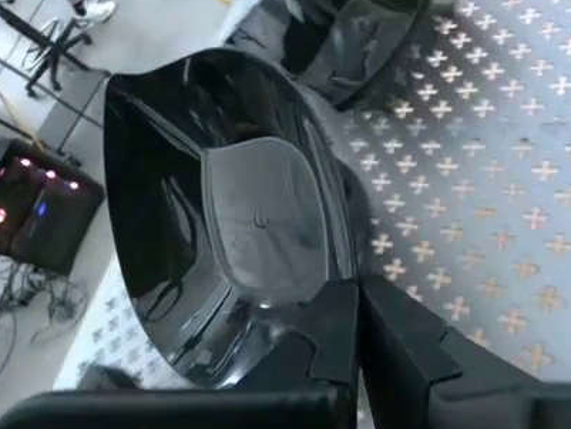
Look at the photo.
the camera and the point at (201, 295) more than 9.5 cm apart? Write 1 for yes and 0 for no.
1
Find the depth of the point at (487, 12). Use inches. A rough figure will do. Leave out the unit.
7
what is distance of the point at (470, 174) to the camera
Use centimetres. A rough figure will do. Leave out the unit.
15
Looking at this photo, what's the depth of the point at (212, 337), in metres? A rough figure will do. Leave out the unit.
0.16
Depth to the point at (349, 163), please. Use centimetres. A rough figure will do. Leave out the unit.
18
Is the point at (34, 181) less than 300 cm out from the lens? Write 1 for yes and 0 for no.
1
